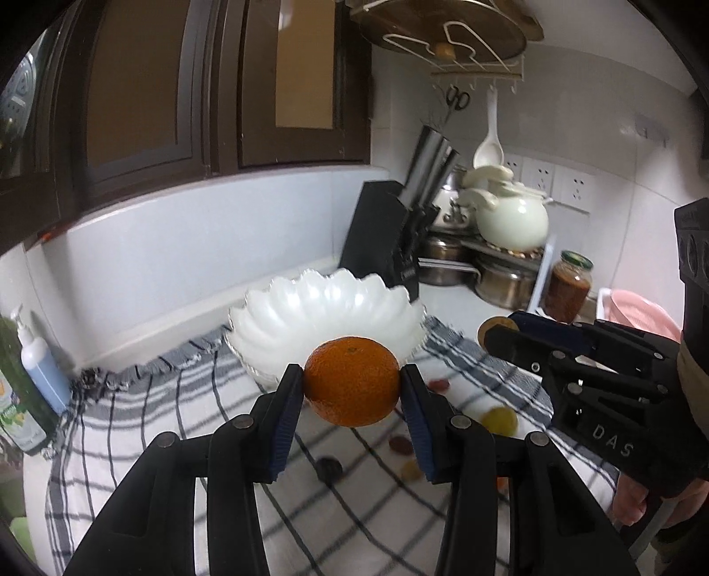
How far does the spot at pixel [556, 252] lie from the point of view of this shot? A rough figure will do. Tell me briefly.
Answer: The depth of the spot at pixel [556, 252] is 519 mm.
Please estimate how far the spot at pixel [556, 252] lies from the spot at pixel [137, 176]. A rough figure will do. Use a full sentence.
Answer: As the crow flies, the spot at pixel [556, 252] to the spot at pixel [137, 176] is 925 mm.
Where along the depth axis is the spot at pixel [137, 176], counting from the camera? A rough figure will do. Tell me briefly.
Answer: The depth of the spot at pixel [137, 176] is 355 mm.
